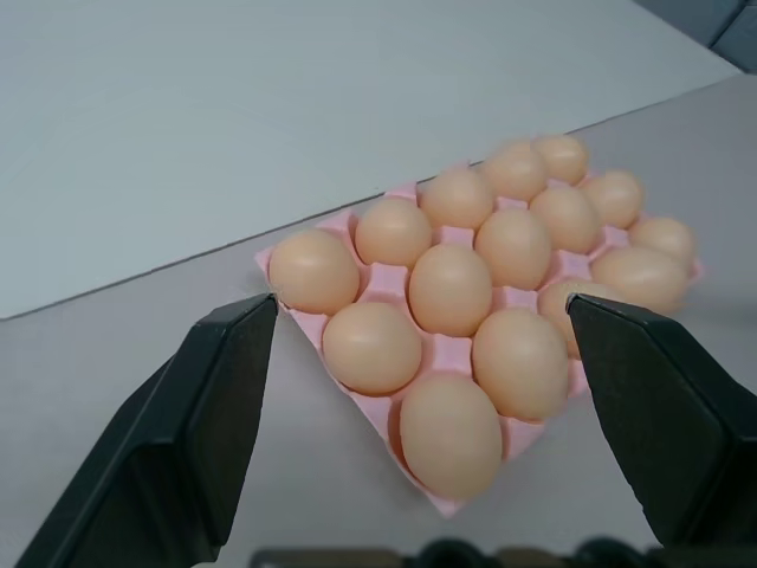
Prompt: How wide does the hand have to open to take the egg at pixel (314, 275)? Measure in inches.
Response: That'd be about 1.7 inches.

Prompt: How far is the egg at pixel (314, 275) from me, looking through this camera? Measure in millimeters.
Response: The depth is 214 millimeters.

